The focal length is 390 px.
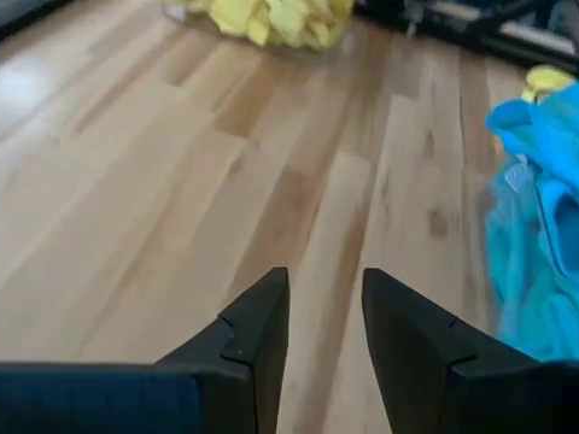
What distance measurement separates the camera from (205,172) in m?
0.34

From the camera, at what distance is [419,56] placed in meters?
0.58

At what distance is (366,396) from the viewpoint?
249mm

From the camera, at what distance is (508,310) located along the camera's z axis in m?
0.29

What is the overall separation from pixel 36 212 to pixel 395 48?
1.671 feet

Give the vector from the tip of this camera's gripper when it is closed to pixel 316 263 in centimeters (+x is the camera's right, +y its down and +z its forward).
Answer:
(1.0, 1.6, 19.7)

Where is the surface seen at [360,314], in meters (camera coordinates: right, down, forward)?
(0.052, 0.071, 0.286)

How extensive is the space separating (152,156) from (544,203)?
30.5 cm

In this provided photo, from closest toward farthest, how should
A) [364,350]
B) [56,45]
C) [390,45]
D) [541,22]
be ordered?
[364,350] < [56,45] < [390,45] < [541,22]

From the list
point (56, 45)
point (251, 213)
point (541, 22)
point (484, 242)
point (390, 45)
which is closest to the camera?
point (251, 213)

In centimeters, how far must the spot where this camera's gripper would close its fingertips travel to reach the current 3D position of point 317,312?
17.8

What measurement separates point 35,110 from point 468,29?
60.8cm

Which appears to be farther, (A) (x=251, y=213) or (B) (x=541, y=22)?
(B) (x=541, y=22)

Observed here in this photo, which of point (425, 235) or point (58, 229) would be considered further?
point (425, 235)

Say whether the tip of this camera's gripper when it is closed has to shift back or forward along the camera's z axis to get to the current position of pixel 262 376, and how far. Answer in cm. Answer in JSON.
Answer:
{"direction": "back", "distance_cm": 4.6}

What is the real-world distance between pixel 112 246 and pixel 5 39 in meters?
0.30

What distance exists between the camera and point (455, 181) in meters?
0.41

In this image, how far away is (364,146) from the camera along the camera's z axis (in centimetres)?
41.2

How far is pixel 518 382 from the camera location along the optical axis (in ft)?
0.14

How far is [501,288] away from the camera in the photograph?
12.37 inches

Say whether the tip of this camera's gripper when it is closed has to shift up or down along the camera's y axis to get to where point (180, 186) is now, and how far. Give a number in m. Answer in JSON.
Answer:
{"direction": "up", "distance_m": 0.046}

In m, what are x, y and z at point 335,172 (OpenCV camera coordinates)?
(0.045, -0.042, 0.378)

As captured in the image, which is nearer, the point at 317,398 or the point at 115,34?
the point at 317,398

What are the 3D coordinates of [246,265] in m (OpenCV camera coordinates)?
(-0.032, 0.037, 0.293)

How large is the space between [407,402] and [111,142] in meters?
0.34

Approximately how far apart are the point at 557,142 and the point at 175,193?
0.28 m

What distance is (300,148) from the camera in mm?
391
